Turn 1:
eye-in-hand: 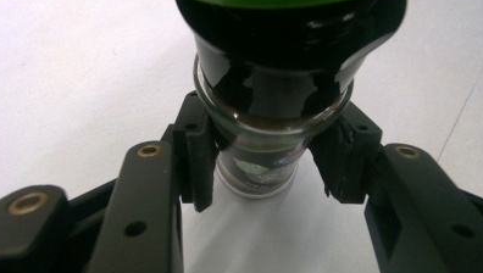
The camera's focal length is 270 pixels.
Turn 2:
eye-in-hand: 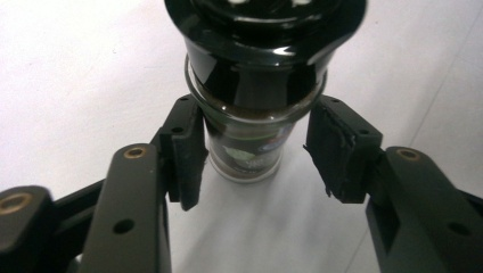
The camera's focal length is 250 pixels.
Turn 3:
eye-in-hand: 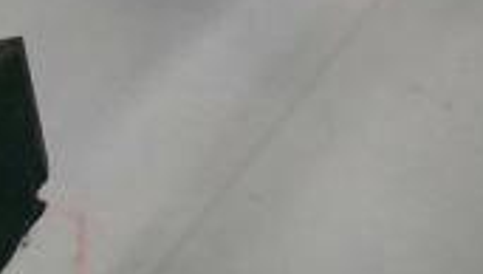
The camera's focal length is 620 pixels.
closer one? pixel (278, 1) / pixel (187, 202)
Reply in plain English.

In the depth comparison of pixel (278, 1) and pixel (187, 202), the closer one is pixel (187, 202).

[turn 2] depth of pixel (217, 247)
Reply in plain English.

The distance between the lens and pixel (217, 247) is 123 mm.

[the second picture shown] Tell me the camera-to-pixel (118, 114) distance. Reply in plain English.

From where the picture was taken, pixel (118, 114) is about 152 mm away.

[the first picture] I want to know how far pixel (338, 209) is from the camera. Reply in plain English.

The distance from the camera to pixel (338, 209) is 129 mm.

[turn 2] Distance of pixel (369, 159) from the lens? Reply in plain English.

Along the camera's viewing axis, pixel (369, 159) is 62 mm out.

